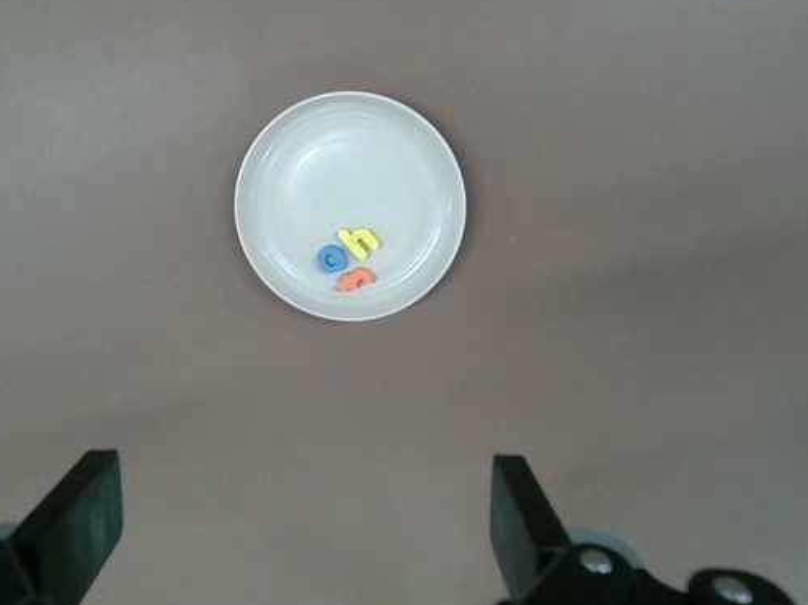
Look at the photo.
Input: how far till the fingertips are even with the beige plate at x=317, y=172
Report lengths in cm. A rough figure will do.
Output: 40 cm
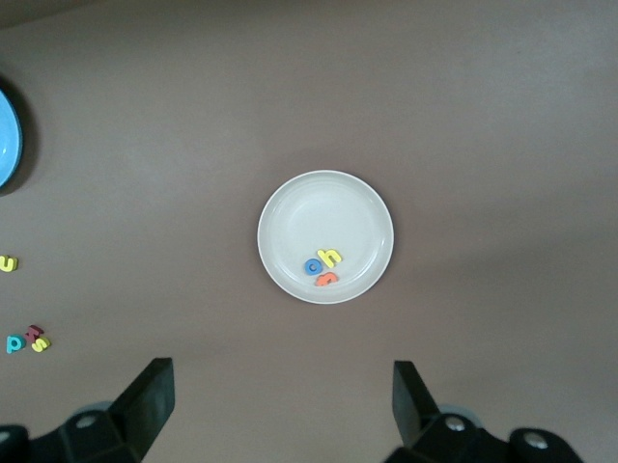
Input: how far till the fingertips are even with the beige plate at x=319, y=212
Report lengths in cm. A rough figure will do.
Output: 40 cm
